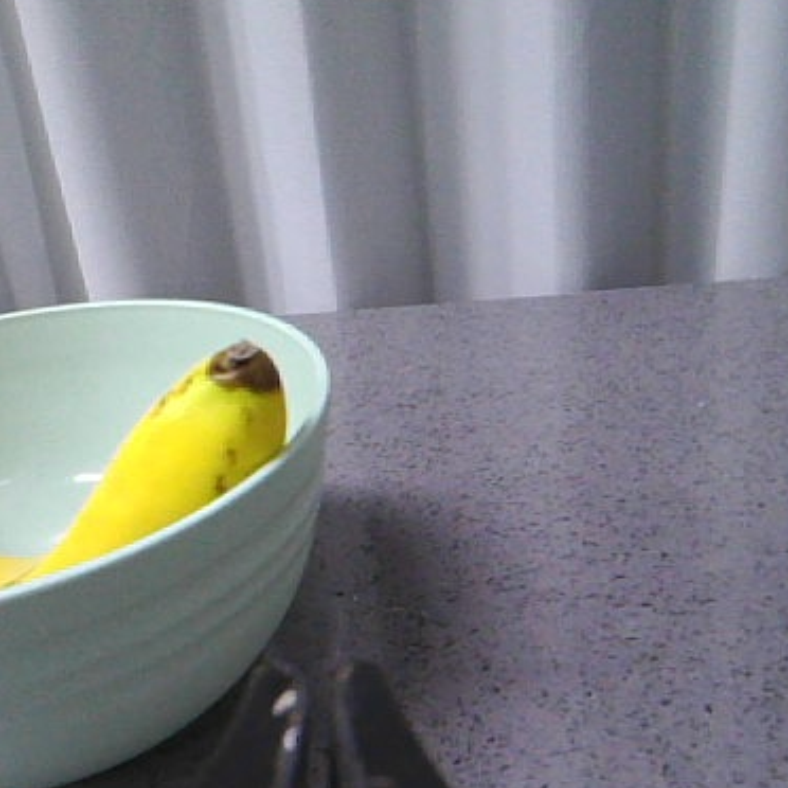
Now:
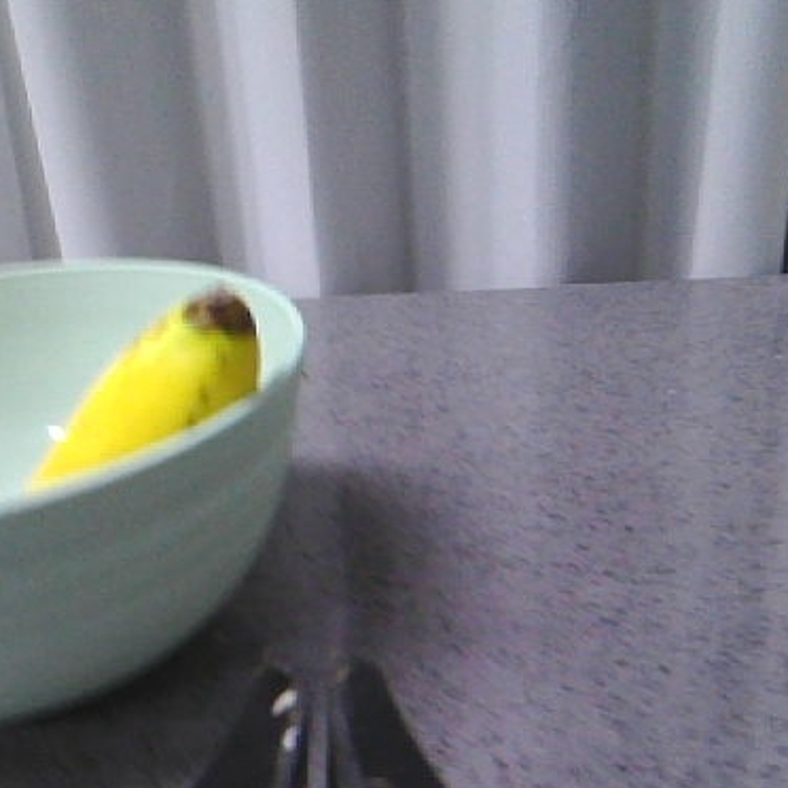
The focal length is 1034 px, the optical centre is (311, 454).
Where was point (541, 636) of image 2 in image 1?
[581, 674]
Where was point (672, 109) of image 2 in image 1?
[691, 110]
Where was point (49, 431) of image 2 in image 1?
[83, 478]
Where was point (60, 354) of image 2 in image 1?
[86, 396]
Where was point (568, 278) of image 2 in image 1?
[590, 284]
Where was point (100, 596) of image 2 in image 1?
[141, 664]
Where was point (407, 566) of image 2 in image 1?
[442, 601]
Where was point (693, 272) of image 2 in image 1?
[718, 274]
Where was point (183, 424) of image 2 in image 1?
[212, 484]
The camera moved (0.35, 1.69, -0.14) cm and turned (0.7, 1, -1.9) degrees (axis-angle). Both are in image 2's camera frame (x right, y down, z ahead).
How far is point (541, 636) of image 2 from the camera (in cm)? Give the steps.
Same point in image 1: (581, 674)
Lens distortion: small
With the camera's turn undone = (581, 674) rotated by (-0.7, -1, 1.9) degrees = (555, 695)
Shift in y = 695 − 636 = 59 px
Pixels from centre = 695 − 454 = 241 px
Depth = (focal length × move down − pixels from centre × move ahead) ÷ shift = (1034 × 1.69 − 241 × (-0.14)) ÷ 59 = (1747.46 − (-33.74)) ÷ 59 = 1781.2 ÷ 59 = 30.2 cm
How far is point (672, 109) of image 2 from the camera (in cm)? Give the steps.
Same point in image 1: (691, 110)
Lens distortion: small
With the camera's turn undone = (691, 110) rotated by (-0.7, -1, 1.9) degrees = (680, 138)
Shift in y = 138 − 109 = 29 px
Pixels from centre = 138 − 454 = -316 px
Depth = (focal length × move down − pixels from centre × move ahead) ÷ shift = (1034 × 1.69 − (-316) × (-0.14)) ÷ 29 = (1747.46 − 44.24) ÷ 29 = 1703.22 ÷ 29 = 58.7 cm
